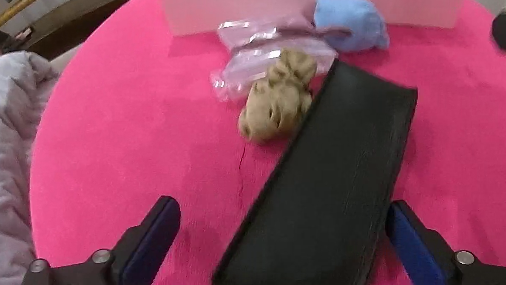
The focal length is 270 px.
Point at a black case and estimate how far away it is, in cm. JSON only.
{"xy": [296, 263], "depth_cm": 9.0}
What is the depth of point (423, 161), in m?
0.130
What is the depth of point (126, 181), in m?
0.122
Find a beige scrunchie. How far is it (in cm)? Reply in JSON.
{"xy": [279, 99], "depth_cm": 12.8}
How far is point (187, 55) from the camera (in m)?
0.177
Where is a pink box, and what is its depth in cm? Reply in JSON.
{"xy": [196, 7], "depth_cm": 17.1}
